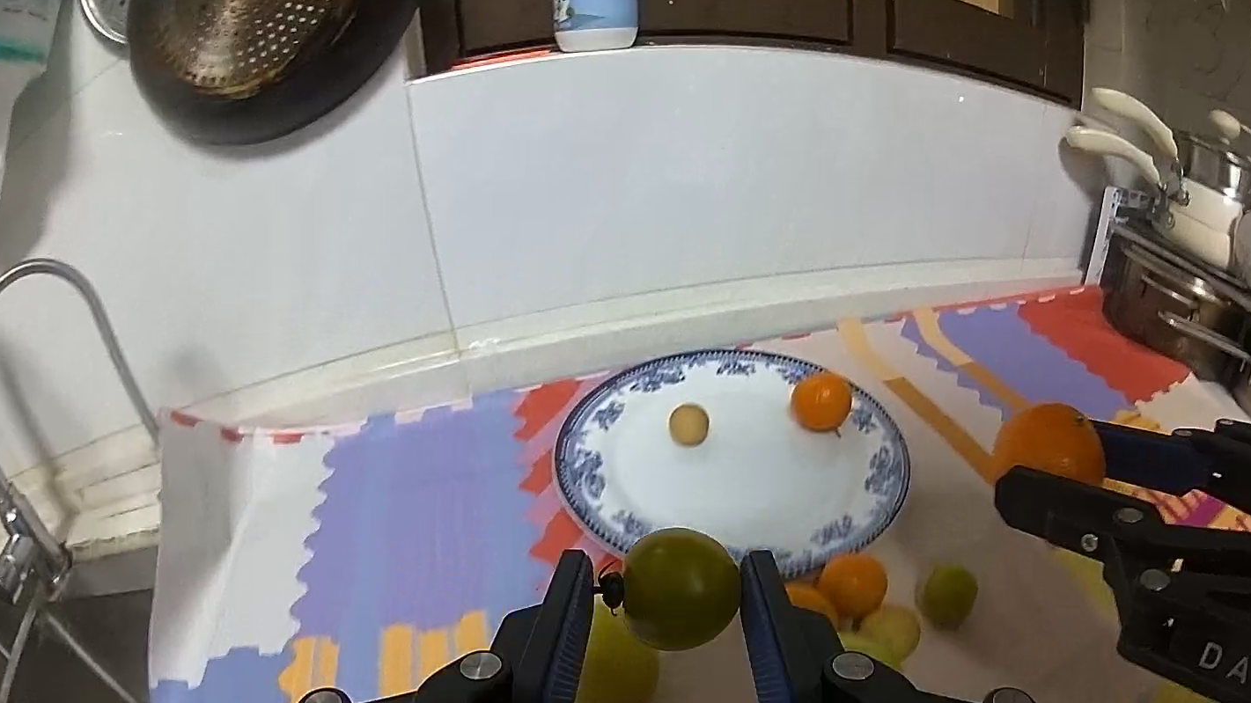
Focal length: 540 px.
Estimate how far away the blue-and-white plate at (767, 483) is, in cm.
33.4
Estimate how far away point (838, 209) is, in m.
0.408
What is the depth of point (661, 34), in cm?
34.7
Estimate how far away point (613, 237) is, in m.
0.372
